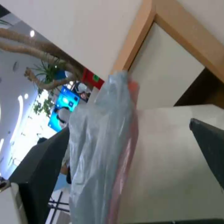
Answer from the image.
Need to know how much deeper the point at column 30, row 8 is than the point at column 167, row 56. [centimetres] Just the number.
=> 35.4
Need to know how much deeper the point at column 214, row 23 is than the point at column 156, row 21. [centimetres] Just the number.
=> 26.4
How far does the camera sit from the point at column 202, row 57? [centimetres] Just the number.
=> 34.4
Is the camera more than 50 centimetres away from the point at column 174, row 70?
=> nope
Checking: how far is the point at column 185, row 32 from my camera right now? [centimetres] Just the number.
=> 36.8
Taking depth into account, what's the distance between the point at column 156, row 21 and the point at column 167, row 56? [centimetres] Just the number.
=> 6.8
